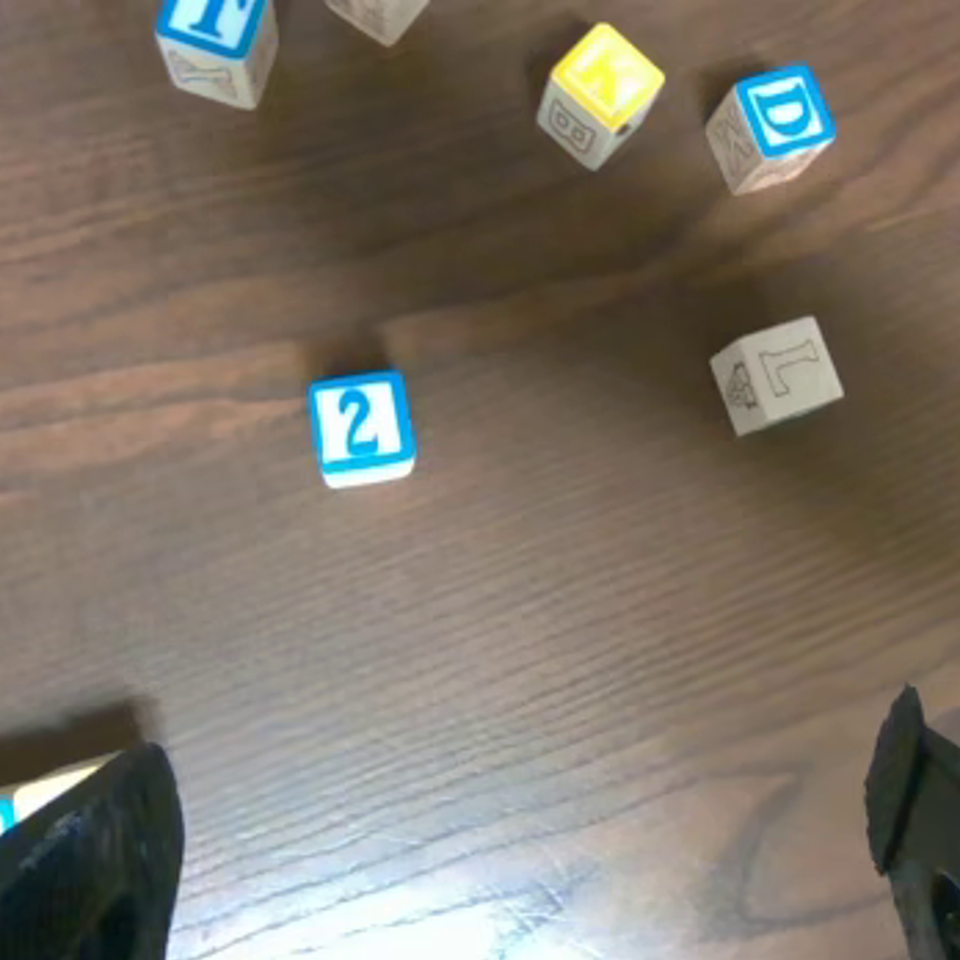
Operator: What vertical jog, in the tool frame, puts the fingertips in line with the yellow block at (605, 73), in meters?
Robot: Up by 0.075 m
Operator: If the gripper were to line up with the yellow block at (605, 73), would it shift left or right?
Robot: Right
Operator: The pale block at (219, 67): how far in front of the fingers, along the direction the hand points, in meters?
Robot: 0.253 m
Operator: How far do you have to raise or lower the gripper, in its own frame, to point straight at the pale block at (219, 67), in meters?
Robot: Up by 0.077 m
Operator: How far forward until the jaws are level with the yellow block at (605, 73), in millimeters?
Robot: 266 mm
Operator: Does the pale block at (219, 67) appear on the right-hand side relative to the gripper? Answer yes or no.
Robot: No
